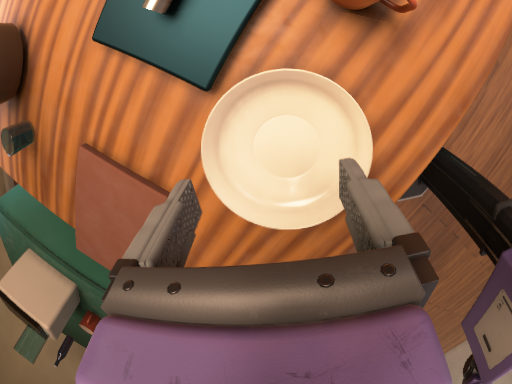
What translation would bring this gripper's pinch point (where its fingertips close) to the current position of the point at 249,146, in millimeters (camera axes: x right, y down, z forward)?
(-16, -67, 208)

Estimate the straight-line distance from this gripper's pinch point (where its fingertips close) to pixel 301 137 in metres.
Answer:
0.219

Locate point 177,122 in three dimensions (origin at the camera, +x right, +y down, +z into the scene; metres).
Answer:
(-0.127, -0.112, 0.360)

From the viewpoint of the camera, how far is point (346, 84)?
30.6cm

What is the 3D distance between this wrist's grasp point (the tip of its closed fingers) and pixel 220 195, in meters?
0.214

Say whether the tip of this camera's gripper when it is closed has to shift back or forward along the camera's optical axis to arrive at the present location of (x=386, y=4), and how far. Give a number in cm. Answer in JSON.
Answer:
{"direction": "forward", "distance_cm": 6.2}

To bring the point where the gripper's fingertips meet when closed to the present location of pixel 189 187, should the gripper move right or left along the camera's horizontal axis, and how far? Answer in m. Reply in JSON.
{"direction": "left", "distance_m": 0.049}

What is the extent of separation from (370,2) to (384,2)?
4.5 centimetres

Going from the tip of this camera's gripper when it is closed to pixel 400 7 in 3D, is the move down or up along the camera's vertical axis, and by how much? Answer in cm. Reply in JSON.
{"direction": "up", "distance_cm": 23.7}

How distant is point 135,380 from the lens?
0.124 feet

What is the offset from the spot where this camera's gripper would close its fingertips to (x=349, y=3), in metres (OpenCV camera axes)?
(0.113, -0.237, 0.067)

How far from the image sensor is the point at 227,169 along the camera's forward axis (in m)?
0.370

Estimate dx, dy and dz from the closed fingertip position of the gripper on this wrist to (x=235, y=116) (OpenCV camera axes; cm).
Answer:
(-3.6, -10.5, 17.6)

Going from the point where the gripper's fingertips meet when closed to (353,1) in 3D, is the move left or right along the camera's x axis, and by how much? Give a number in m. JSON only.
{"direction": "right", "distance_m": 0.113}

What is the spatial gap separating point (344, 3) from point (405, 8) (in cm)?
8.1

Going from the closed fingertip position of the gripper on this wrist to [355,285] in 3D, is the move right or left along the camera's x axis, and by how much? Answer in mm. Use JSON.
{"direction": "right", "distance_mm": 19}

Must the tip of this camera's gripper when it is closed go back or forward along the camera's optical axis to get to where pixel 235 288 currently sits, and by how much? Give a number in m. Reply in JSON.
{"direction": "back", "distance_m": 0.092}

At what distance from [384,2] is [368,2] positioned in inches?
1.86

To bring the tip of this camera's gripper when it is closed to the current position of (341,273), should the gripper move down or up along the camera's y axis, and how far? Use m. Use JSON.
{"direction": "down", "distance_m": 0.025}

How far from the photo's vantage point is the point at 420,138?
328 millimetres
